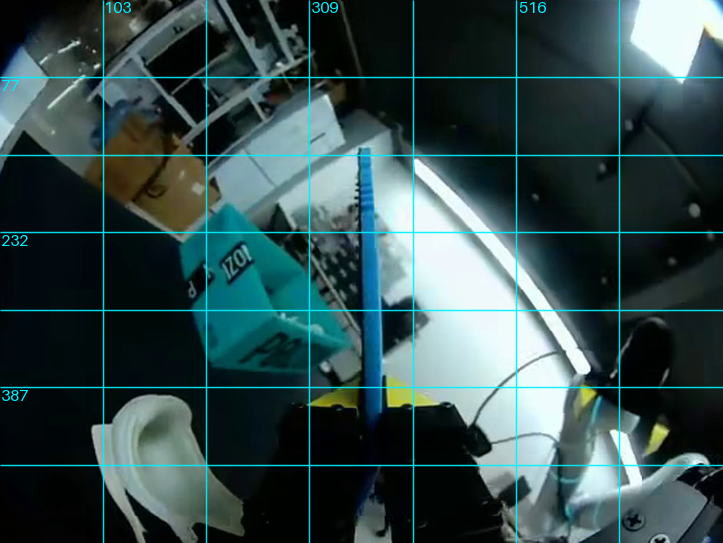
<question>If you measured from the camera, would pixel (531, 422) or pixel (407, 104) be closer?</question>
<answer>Pixel (531, 422).</answer>
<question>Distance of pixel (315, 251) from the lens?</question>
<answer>3.18 meters.</answer>
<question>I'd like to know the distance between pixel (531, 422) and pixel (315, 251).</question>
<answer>3.31 meters.</answer>
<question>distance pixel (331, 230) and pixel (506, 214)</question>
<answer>2.25 meters.</answer>
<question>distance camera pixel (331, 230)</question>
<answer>3.55 meters.</answer>
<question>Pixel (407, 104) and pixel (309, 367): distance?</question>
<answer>4.04 meters.</answer>
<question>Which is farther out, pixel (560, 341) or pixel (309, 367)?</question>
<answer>Pixel (560, 341).</answer>
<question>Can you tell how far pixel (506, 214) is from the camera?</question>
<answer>2.93 meters.</answer>
